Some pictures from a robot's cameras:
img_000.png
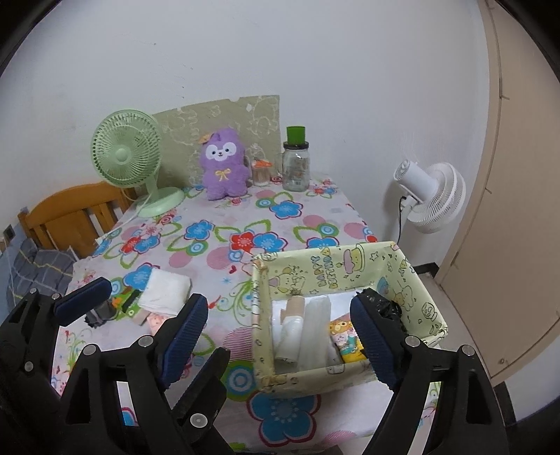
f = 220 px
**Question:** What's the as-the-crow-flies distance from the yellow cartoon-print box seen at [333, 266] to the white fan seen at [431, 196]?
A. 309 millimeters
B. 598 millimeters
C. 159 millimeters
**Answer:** B.

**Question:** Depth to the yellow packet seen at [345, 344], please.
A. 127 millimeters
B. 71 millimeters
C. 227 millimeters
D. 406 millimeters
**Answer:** C.

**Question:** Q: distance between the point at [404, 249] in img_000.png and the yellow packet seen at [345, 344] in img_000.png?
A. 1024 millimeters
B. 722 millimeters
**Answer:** A.

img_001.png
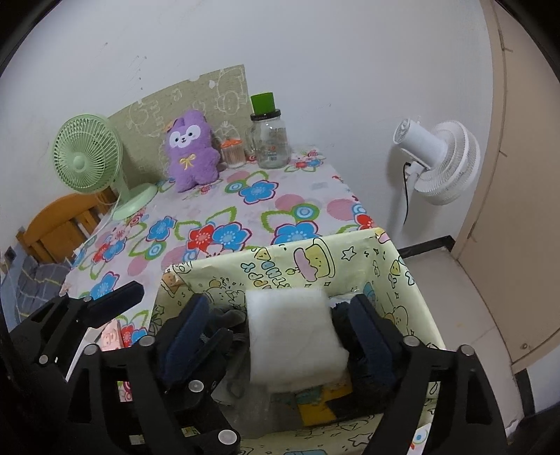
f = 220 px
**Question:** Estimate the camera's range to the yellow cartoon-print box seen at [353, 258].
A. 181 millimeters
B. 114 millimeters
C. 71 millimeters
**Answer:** A.

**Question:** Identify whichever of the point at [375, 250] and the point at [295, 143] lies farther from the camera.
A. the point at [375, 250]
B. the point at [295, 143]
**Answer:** B.

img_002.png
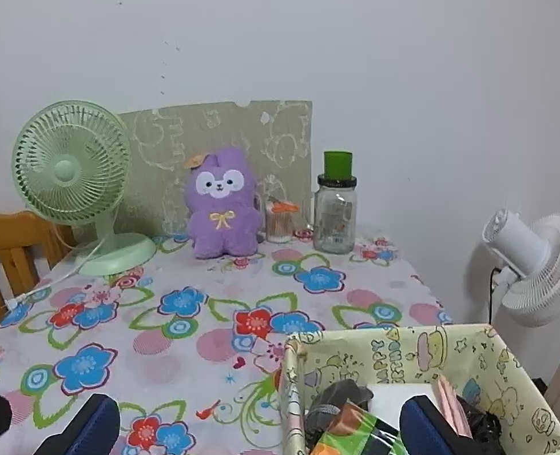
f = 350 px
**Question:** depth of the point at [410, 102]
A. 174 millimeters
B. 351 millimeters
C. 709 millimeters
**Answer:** C.

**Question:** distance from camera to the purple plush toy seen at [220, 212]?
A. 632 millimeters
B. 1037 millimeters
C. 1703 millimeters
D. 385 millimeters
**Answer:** A.

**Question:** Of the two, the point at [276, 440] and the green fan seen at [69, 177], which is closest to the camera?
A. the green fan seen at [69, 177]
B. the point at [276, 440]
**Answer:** B.

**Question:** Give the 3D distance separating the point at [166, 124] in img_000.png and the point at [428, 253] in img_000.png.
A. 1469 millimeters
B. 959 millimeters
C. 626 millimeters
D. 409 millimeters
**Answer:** A.

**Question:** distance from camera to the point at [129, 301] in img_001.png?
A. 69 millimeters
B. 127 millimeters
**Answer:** B.

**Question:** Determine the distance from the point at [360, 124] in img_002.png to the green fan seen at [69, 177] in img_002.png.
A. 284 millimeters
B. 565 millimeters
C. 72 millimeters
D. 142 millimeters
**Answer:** B.

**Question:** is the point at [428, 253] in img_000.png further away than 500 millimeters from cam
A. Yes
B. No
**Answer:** A.

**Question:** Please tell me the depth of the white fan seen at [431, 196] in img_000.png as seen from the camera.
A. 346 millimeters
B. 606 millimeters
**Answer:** B.

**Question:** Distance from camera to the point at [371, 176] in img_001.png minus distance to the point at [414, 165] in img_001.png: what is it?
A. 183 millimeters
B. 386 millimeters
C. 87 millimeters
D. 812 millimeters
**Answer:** A.

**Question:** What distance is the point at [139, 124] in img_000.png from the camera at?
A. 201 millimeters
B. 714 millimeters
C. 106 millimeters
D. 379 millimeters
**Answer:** D.

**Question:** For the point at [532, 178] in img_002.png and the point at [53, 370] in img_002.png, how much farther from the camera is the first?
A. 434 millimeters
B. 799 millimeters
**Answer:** A.

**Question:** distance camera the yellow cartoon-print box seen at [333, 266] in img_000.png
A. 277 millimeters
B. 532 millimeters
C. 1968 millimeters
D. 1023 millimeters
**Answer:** A.

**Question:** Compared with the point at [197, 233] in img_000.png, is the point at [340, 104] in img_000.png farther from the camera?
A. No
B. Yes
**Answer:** B.

